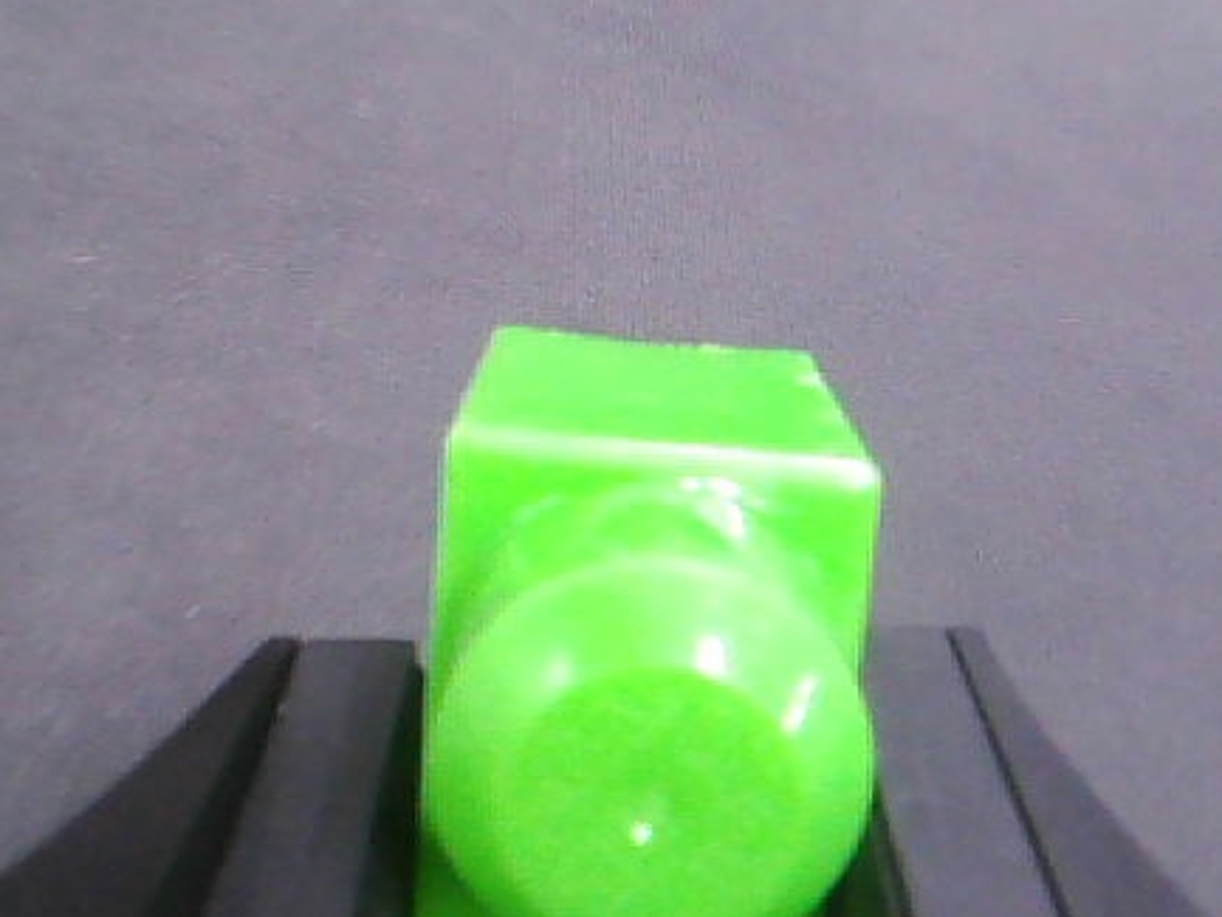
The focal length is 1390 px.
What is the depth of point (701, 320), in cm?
48.4
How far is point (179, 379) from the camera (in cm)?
41.0
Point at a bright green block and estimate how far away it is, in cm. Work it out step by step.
Pixel: (650, 746)
Edge pixels: (430, 697), (864, 716)
Apparent span = sqrt((864 - 430)^2 + (716 - 697)^2) = 434 px
Real span ≈ 2.9 cm
Depth = focal length * real span / apparent span = 1390 * 2.9 / 434 = 9.3 cm
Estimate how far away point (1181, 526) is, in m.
0.466
